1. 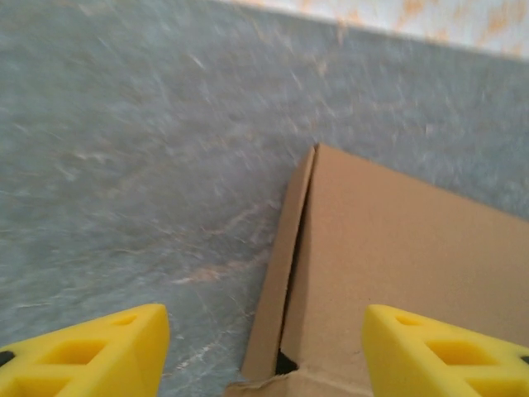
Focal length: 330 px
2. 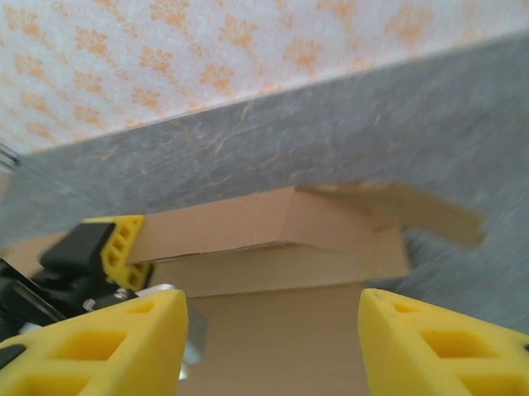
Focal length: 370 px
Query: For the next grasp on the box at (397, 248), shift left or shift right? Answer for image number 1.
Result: Right.
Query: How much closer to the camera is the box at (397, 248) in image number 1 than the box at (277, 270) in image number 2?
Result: 17.9 cm.
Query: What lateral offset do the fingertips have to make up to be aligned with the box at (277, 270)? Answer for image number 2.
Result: Right: 0.6 cm.
